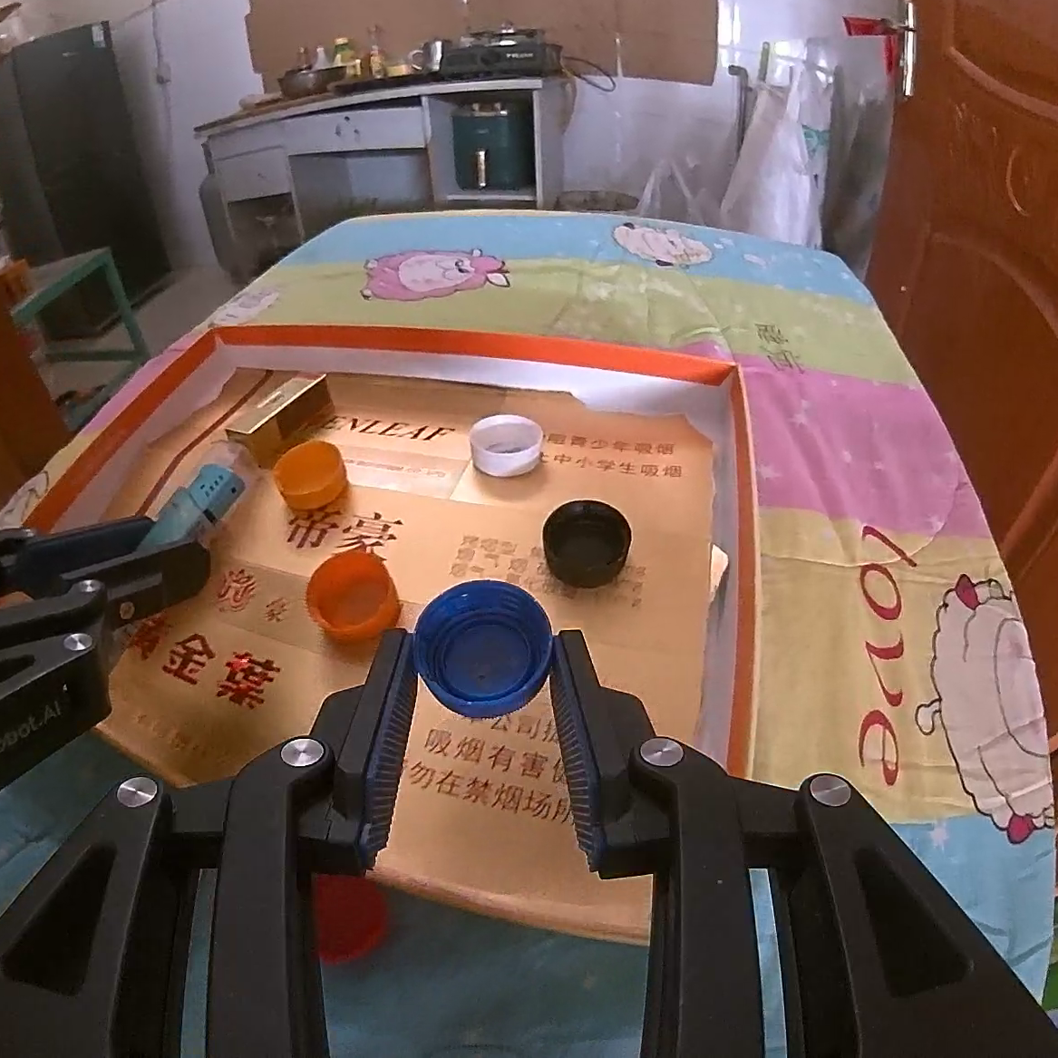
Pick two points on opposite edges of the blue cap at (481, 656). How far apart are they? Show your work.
Actual size ≈ 3.1 cm
Opposite edges: (476, 718), (489, 580)
Size in pixels = √((489 − 476)² + (718 − 580)²) = 139 px
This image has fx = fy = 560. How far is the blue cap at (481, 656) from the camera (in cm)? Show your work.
Depth = focal length × actual size / size in pixels = 560 × 3.1 / 139 = 12.5 cm
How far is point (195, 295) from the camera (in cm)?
215.2
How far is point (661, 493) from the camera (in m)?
0.22
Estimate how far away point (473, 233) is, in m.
0.48
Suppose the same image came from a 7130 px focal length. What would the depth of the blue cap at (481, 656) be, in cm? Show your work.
Depth = focal length × actual size / size in pixels = 7130 × 3.1 / 139 = 159.0 cm
